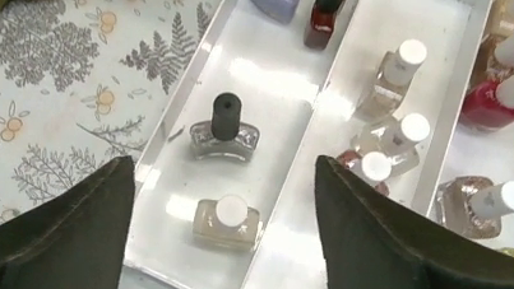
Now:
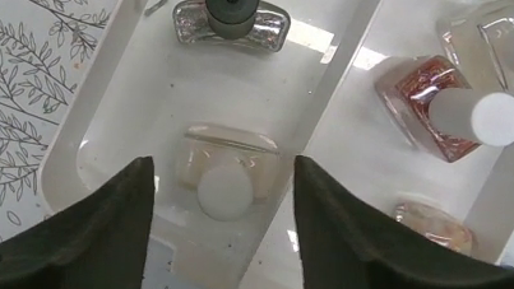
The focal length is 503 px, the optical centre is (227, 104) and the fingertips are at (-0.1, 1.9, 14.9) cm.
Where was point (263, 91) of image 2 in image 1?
[245, 185]
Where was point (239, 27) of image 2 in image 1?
[231, 123]
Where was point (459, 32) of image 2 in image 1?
[361, 138]
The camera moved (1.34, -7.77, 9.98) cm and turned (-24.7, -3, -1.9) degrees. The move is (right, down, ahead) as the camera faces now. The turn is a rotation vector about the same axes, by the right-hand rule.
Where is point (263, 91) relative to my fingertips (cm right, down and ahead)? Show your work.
In image 1: (245, 185)
Lens distortion: small
Without the rotation = (245, 185) rotated by (24.7, 3, 1.9) degrees = (274, -35)
Parallax in y = -35 - 91 = -126 px
Pixels from centre = -35 - 104 = -139 px
Depth = (focal length * move down - pixels from centre * move ahead) / parallax = (503 * (-7.77) - (-139) * 9.98) / (-126) = (-3908.31 - (-1387.22)) / (-126) = -2521.09 / (-126) = 20.0 cm
Right of the camera = (x - centre x) * depth / focal length = (263 - 227) * 20.0 / 503 = 1.4 cm
Down from the camera = (y - centre y) * depth / focal length = (91 - 104) * 20.0 / 503 = -0.5 cm
From the fingertips = (right, down, depth) - fingertips = (1.4, -0.5, 20.0) - (-0.1, 1.9, 14.9) = (1.5, -2.4, 5.1) cm
Between the fingers? no
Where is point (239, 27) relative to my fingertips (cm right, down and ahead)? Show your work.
In image 1: (231, 123)
Lens distortion: small
Without the rotation = (231, 123) rotated by (24.7, 3, 1.9) degrees = (262, -104)
Parallax in y = -104 - 27 = -131 px
Pixels from centre = -104 - 104 = -208 px
Depth = (focal length * move down - pixels from centre * move ahead) / parallax = (503 * (-7.77) - (-208) * 9.98) / (-131) = (-3908.31 - (-2075.84)) / (-131) = -1832.47 / (-131) = 14.0 cm
Right of the camera = (x - centre x) * depth / focal length = (239 - 227) * 14.0 / 503 = 0.3 cm
Down from the camera = (y - centre y) * depth / focal length = (27 - 104) * 14.0 / 503 = -2.1 cm
From the fingertips = (right, down, depth) - fingertips = (0.3, -2.1, 14.0) - (-0.1, 1.9, 14.9) = (0.4, -4.0, -0.9) cm
Between the fingers? no
